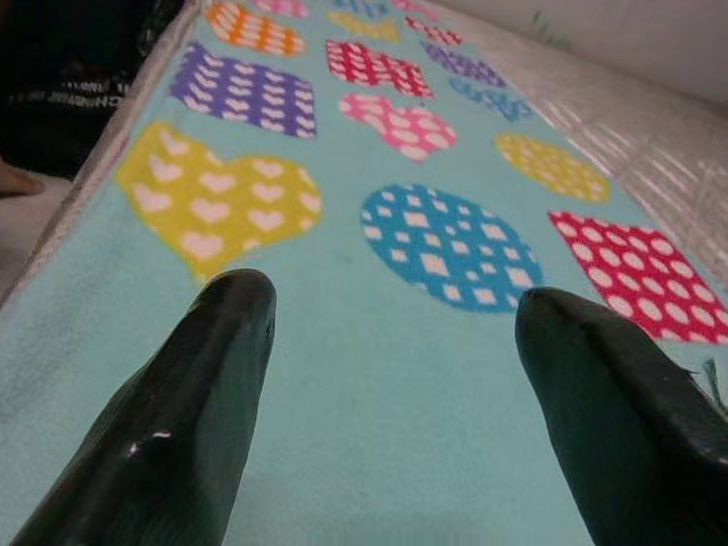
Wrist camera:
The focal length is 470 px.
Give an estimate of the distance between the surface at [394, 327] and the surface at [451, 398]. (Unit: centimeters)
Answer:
4.6 cm
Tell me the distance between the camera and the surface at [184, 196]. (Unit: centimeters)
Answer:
25.9 cm
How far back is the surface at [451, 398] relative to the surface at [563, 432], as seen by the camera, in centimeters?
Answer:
13.0 cm
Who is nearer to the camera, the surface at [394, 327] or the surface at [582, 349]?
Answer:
The surface at [582, 349]
